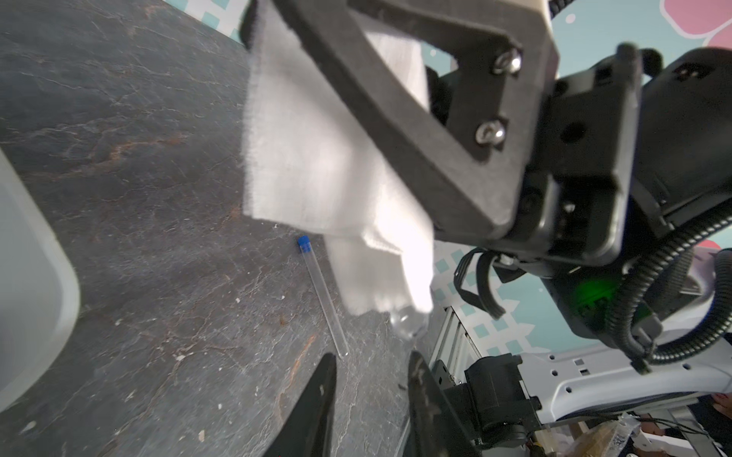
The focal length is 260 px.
Relative to the gripper, how far over to the left or right is the white cloth at pixel (316, 157)?
left by 0.014 m
In the wrist-mounted camera's frame, is an up or a down shift needed to point at the white cloth at pixel (316, 157)?
up
